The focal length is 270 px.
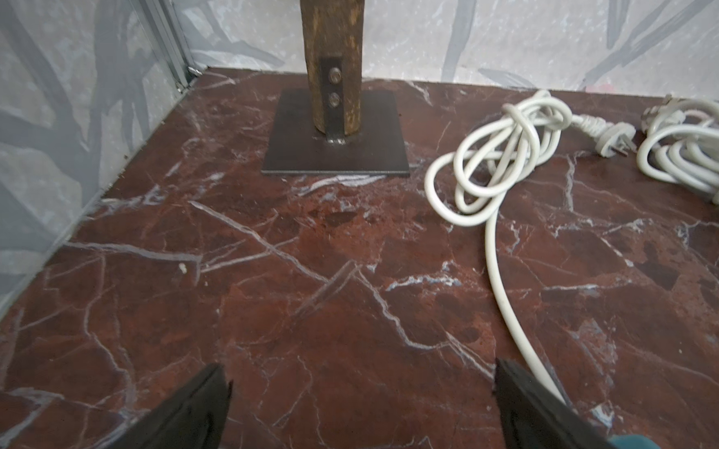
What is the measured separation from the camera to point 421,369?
0.167 metres

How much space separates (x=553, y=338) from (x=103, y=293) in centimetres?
30.3

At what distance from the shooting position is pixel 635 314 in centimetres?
19.3

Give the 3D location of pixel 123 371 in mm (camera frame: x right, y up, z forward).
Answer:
(-137, -80, 160)

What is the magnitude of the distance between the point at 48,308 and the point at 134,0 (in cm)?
34.0

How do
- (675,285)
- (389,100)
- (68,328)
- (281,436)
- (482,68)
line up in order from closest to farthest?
1. (281,436)
2. (68,328)
3. (675,285)
4. (389,100)
5. (482,68)

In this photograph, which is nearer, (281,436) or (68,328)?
(281,436)

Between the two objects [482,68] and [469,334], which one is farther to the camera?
[482,68]

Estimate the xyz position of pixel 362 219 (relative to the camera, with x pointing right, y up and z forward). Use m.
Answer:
(0.003, 0.004, 0.231)

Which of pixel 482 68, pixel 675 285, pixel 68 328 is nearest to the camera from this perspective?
pixel 68 328

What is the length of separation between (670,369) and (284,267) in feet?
0.848

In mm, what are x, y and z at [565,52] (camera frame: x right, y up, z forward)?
(284, 224, 376)

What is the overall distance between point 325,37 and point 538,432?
0.817ft

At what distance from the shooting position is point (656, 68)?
15.10 inches

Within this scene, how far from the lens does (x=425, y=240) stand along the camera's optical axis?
0.221 m

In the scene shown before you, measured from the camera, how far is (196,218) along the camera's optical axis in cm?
22.5

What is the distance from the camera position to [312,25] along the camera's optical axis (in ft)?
0.699

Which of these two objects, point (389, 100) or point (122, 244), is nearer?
point (122, 244)

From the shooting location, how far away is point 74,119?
276 mm

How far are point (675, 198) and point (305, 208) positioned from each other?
351mm

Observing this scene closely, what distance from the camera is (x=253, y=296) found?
0.189 metres

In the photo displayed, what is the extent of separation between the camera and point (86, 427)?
0.144 m

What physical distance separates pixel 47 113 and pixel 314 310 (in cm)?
30.7
